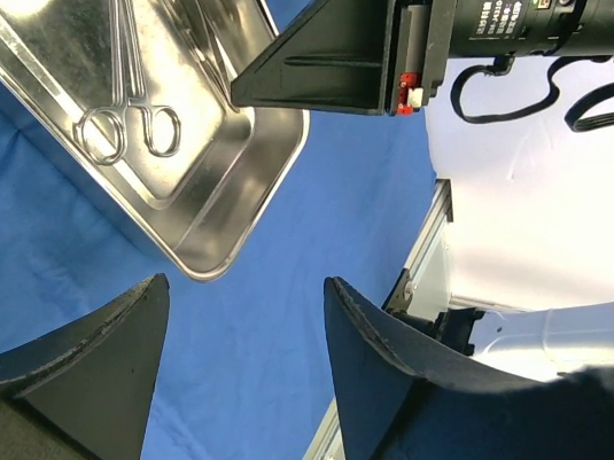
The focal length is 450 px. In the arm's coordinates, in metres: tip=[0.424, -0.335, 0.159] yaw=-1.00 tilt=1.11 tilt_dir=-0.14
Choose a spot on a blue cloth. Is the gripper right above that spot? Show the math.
Blue cloth: pixel (8, 255)
Going straight down, the gripper lands at: (48, 241)
Offset right in the image ≈ -0.019 m
Offset up in the image ≈ -0.004 m
Image right, in the arm's axes = (cos(yaw), sin(yaw)) = (cos(-1.00), sin(-1.00)) = (0.540, -0.841)
Image up, in the arm's axes = (-sin(yaw), cos(yaw)) = (0.841, 0.540)
Move = offset right × image right + offset up × image up = -0.019 × (0.540, -0.841) + (-0.004) × (0.841, 0.540) = (-0.014, 0.014) m
Target = tip + move = (0.424, -0.335) + (-0.014, 0.014) = (0.410, -0.321) m
Length of the move = √((-0.014)² + 0.014²) = 0.01980 m
Lined up (within 0.02 m)? 0.01980 < 0.02, so yes
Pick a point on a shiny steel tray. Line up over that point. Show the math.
Shiny steel tray: pixel (29, 12)
Going straight down, the gripper lands at: (48, 241)
Offset right in the image ≈ -0.004 m
Offset up in the image ≈ 0.110 m
Image right, in the arm's axes = (cos(yaw), sin(yaw)) = (cos(-1.00), sin(-1.00)) = (0.540, -0.841)
Image up, in the arm's axes = (-sin(yaw), cos(yaw)) = (0.841, 0.540)
Move = offset right × image right + offset up × image up = -0.004 × (0.540, -0.841) + 0.110 × (0.841, 0.540) = (0.090, 0.063) m
Target = tip + move = (0.424, -0.335) + (0.090, 0.063) = (0.514, -0.272) m
Length of the move = √(0.090² + 0.063²) = 0.110 m
Lined up before moving (within 0.02 m)? 0.110 ≥ 0.02, so no
